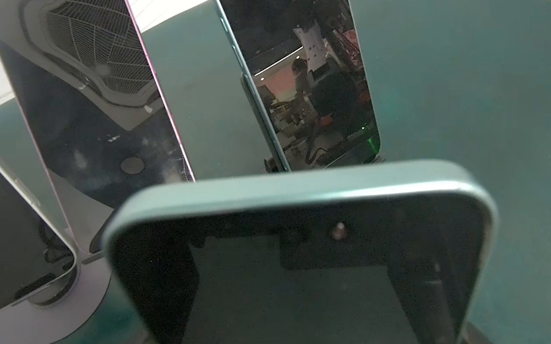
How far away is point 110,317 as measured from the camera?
223mm

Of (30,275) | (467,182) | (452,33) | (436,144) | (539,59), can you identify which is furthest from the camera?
(452,33)

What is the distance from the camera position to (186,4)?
18.54 inches

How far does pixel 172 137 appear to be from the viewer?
0.18 metres

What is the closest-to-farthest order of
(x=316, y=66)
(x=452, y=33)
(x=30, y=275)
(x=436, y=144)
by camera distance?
(x=316, y=66) < (x=30, y=275) < (x=436, y=144) < (x=452, y=33)

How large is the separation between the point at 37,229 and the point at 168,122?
8.8 cm

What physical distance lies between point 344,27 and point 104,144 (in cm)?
14.9

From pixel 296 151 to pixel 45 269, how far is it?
15.7 cm

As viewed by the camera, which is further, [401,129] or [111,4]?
[401,129]

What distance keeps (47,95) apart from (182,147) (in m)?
0.07

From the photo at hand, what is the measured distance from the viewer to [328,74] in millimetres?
163

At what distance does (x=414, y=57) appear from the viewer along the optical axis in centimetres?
32.6

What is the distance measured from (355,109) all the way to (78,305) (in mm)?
233

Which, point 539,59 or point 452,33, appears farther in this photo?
point 452,33

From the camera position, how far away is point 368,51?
34.4 cm

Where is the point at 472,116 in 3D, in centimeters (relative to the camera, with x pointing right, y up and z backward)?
(19.3, 5.1, -26.7)

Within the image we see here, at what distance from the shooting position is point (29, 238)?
0.18m

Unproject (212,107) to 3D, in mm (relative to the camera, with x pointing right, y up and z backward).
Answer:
(-67, 67, -326)

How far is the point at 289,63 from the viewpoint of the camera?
0.15 meters

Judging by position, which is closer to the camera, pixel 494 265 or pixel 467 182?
pixel 467 182

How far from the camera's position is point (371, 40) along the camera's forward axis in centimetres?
35.5

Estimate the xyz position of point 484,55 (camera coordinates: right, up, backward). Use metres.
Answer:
(0.243, 0.127, -0.311)

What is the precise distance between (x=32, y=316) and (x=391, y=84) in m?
0.36
